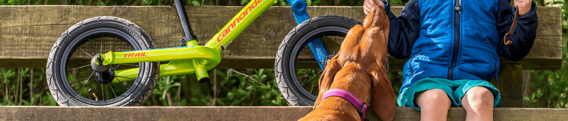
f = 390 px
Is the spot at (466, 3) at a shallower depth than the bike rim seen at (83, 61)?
yes

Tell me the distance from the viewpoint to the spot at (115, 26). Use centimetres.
It's 104.2 cm away.

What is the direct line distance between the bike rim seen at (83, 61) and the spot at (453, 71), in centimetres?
I'd say 104.6 cm.

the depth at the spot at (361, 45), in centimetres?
76.7 cm, roughly.

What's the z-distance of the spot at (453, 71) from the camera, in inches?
About 35.1 in from the camera.

